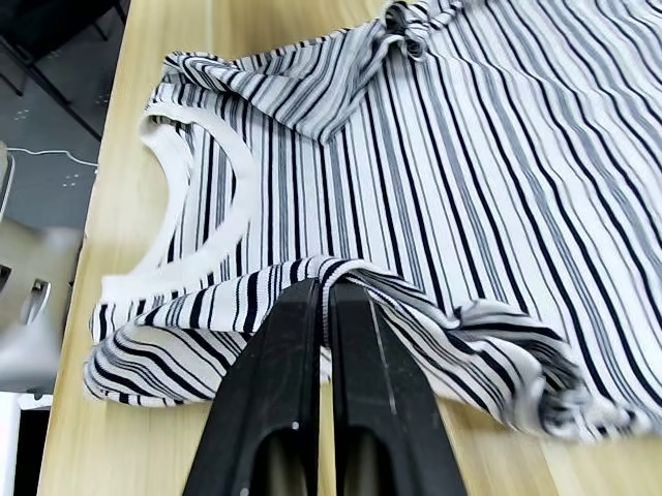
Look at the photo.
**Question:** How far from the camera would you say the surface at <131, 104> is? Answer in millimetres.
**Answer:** 302

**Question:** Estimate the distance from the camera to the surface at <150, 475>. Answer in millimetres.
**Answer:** 159

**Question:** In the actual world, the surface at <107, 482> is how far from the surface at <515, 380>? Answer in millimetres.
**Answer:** 204

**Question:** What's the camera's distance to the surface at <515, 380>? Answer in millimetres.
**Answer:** 124

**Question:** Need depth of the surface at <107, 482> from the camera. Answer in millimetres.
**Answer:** 161

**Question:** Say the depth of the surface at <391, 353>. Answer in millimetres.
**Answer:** 65

